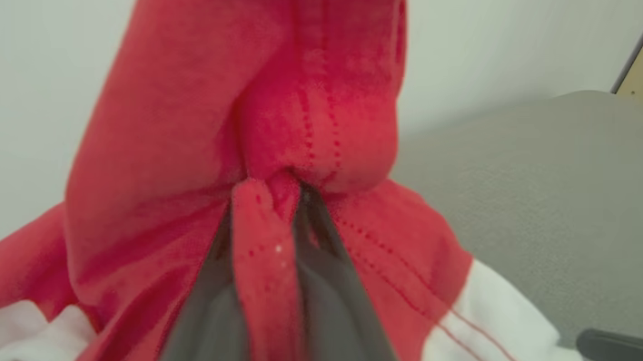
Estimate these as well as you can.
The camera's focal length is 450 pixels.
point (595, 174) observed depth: 27.6 inches
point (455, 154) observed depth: 26.8 inches
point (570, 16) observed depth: 40.9 inches
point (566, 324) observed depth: 16.5 inches
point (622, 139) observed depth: 33.2 inches
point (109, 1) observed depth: 15.5 inches
